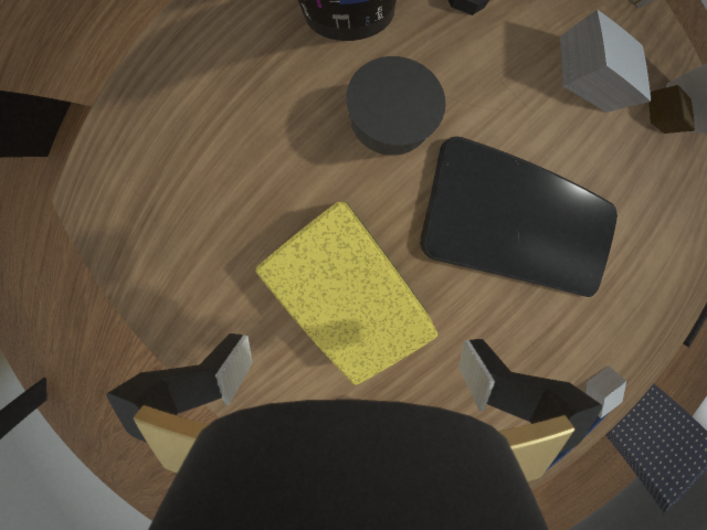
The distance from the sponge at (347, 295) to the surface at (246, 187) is 8.9 cm.
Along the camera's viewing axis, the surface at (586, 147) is 13.7 cm out.
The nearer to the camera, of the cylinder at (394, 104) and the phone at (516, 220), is the cylinder.
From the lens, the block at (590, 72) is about 9.7 cm away.
